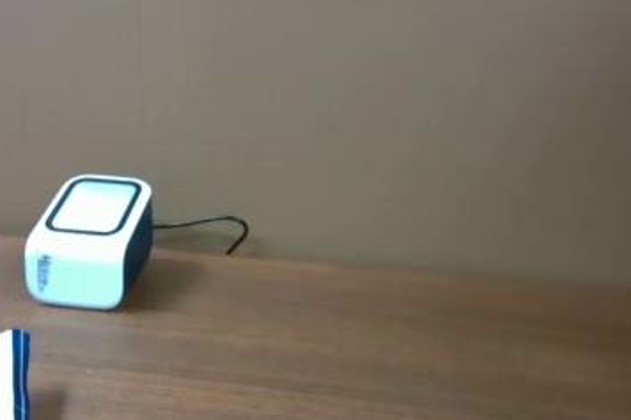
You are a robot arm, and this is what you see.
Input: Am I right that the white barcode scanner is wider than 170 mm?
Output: no
